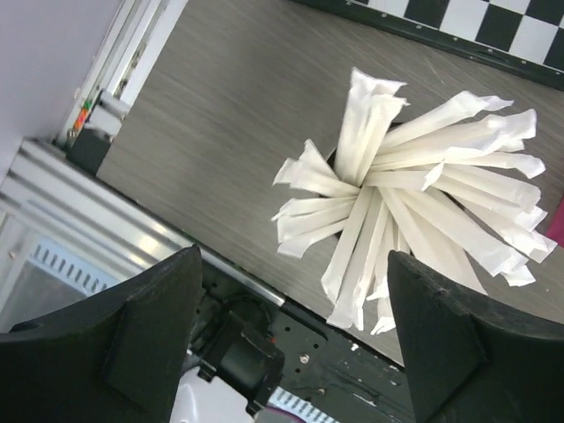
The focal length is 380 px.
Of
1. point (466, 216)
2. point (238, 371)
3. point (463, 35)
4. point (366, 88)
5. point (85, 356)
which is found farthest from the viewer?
point (463, 35)

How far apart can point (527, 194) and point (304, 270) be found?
28.1 centimetres

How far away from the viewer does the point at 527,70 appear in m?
0.359

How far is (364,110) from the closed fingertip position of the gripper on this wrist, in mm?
96

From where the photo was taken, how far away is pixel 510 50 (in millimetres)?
356

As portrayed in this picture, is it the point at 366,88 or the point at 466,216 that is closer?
the point at 366,88

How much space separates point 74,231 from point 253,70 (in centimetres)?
27.9

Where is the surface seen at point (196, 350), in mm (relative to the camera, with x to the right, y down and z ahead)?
(-72, 118, 325)

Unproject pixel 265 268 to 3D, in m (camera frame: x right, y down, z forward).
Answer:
(-0.018, 0.066, 0.446)

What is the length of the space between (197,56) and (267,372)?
31.9 centimetres

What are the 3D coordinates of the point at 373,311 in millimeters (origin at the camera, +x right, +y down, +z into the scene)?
(52, 57, 215)

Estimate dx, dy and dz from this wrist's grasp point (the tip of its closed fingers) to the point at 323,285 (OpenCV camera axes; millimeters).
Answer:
(20, 23, 67)

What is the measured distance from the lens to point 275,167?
42.0 cm

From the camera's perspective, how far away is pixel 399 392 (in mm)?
464

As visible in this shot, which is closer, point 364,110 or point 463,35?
point 364,110

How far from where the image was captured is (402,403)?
1.533 feet

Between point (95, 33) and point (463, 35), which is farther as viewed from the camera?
point (95, 33)

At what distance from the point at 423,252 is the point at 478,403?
0.167m

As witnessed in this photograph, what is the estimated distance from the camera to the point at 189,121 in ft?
1.372

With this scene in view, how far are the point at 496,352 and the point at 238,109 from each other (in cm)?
37.9

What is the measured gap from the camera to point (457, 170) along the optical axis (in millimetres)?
230

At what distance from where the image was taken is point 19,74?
1.230ft

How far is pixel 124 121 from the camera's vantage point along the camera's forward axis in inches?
16.74

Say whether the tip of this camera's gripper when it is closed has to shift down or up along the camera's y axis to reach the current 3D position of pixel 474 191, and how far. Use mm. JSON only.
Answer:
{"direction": "up", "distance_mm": 31}

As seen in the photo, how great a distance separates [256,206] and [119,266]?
0.596 ft

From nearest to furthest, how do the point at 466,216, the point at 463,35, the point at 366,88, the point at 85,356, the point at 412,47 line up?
the point at 85,356
the point at 366,88
the point at 466,216
the point at 463,35
the point at 412,47

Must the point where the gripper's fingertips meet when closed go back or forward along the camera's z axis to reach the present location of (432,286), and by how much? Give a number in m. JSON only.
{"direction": "back", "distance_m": 0.047}
